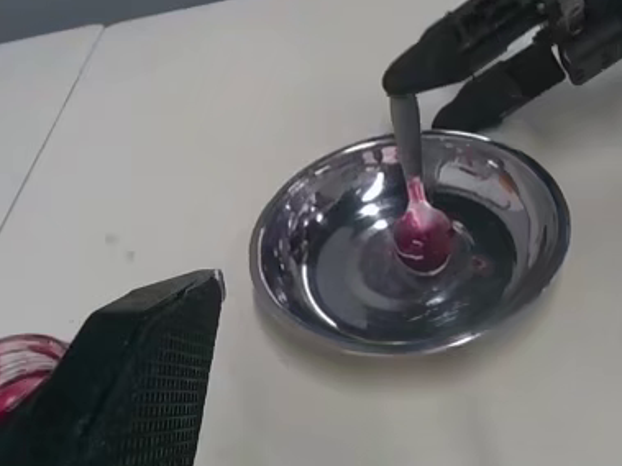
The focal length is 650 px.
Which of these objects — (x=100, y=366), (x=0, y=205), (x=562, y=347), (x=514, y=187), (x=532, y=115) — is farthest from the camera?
(x=0, y=205)

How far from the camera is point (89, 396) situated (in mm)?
66

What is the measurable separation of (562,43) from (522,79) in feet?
0.106

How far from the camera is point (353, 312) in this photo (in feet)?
0.915

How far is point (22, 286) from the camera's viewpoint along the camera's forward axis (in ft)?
1.180

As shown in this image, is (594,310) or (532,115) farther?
(532,115)

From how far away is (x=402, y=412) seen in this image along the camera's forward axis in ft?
0.796

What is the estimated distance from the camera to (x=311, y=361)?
0.893 feet

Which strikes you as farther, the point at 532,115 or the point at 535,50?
the point at 532,115

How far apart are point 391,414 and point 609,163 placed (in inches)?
6.65

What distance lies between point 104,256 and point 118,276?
2.2 centimetres

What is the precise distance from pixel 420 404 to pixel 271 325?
80mm

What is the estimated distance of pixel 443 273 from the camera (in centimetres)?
28.5

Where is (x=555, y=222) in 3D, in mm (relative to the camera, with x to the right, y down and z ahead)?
(102, -4, 261)

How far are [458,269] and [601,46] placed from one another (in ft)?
0.388

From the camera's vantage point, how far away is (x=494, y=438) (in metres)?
0.224

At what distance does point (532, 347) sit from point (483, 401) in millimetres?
31

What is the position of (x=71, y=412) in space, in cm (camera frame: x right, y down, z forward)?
(-2.2, 1.7, 6.4)

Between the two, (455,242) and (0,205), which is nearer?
(455,242)

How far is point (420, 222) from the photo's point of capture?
285 mm

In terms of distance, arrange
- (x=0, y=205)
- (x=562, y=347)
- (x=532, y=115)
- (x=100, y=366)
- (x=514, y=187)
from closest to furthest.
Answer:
1. (x=100, y=366)
2. (x=562, y=347)
3. (x=514, y=187)
4. (x=532, y=115)
5. (x=0, y=205)

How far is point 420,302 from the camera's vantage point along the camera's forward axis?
0.275 meters

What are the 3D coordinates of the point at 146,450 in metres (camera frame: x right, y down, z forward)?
(-0.018, 0.024, 0.074)
